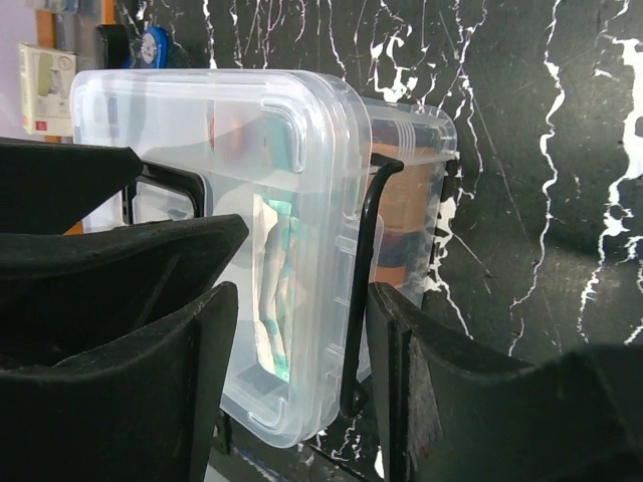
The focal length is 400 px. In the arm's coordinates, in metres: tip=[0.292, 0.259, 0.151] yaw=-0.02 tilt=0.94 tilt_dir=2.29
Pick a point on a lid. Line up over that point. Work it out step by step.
Lid: at (273, 143)
Going straight down, the gripper lands at: (313, 284)
Offset right in the picture: about -0.014 m
Offset up in the picture: about 0.054 m
Picture right, in the arm's axes = (cos(yaw), sin(yaw)) = (cos(-0.02), sin(-0.02)) = (1.000, -0.020)
Picture up, in the arm's axes = (-sin(yaw), cos(yaw)) = (0.020, 1.000)
Move = offset right * picture right + offset up * picture up = -0.014 * (1.000, -0.020) + 0.054 * (0.020, 1.000) = (-0.013, 0.054) m
New position = tip + move = (0.292, 0.259) + (-0.013, 0.054) = (0.279, 0.313) m
Distance to move = sqrt((-0.013)^2 + 0.054^2) = 0.056 m
Lined up before moving (within 0.02 m)? 0.056 >= 0.02, so no
